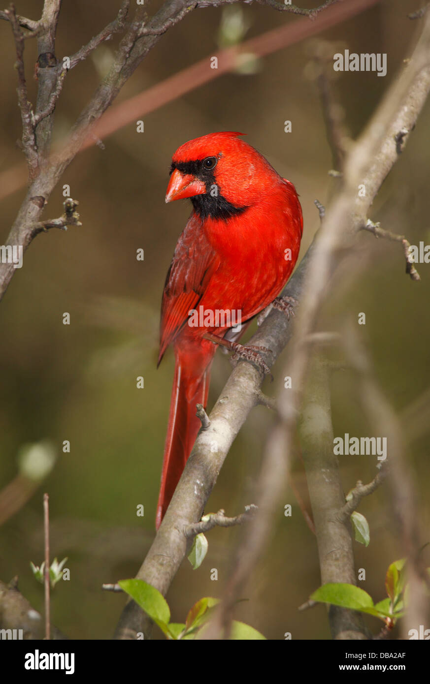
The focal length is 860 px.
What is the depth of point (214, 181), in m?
0.47
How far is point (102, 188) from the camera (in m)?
0.47
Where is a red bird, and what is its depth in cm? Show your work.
Location: (219, 271)
Edges: (159, 526), (247, 143)
Size in the image = sqrt((247 - 159)^2 + (526 - 143)^2) = 393 px
Physical size: about 22.0 cm
Distance = focal length * physical size / size in the image = 860 * 22.0 / 393 = 48.1 cm
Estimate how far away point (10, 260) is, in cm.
38.3
